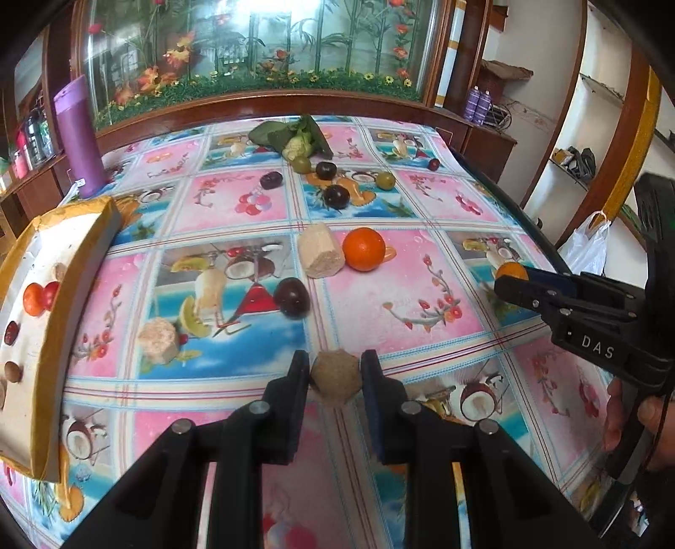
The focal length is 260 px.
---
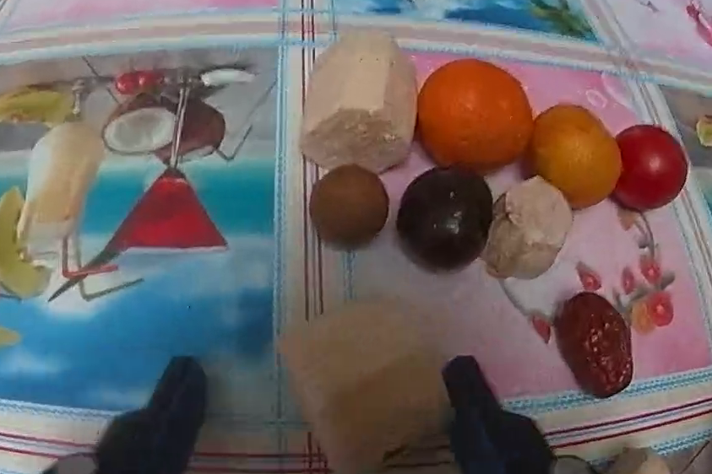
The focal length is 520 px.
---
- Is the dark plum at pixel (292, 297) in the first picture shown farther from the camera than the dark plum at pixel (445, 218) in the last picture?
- Yes.
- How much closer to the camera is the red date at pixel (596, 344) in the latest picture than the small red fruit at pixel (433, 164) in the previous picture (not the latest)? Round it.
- 10 inches.
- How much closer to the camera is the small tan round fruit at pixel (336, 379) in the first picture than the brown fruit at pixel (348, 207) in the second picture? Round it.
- 1 inch.
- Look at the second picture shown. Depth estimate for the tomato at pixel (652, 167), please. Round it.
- About 6 inches.
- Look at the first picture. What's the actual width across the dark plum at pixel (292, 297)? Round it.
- About 1 inch.
